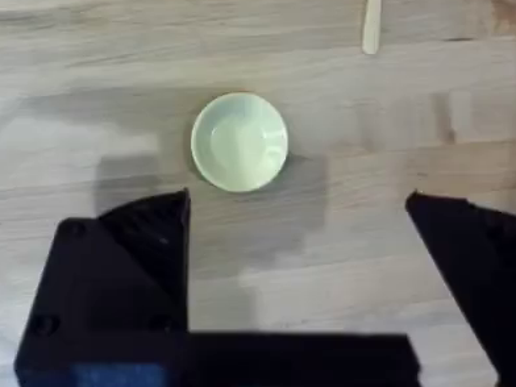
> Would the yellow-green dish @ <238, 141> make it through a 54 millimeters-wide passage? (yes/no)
No
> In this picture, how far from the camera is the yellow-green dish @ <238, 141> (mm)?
393 millimeters
